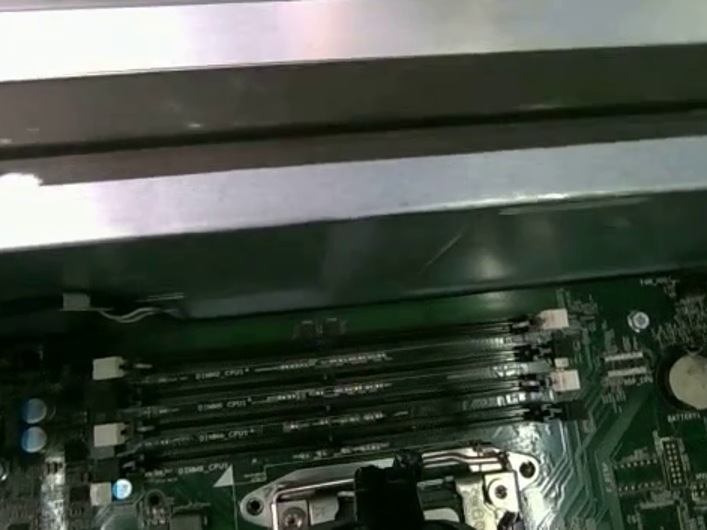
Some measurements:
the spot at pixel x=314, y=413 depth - 0.21 meters
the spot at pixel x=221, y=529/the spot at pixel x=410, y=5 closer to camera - the spot at pixel x=221, y=529
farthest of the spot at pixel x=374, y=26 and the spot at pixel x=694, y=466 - the spot at pixel x=374, y=26
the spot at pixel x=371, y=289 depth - 0.20 meters
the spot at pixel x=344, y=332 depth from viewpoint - 0.21 meters
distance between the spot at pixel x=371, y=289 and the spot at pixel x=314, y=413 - 0.05 meters
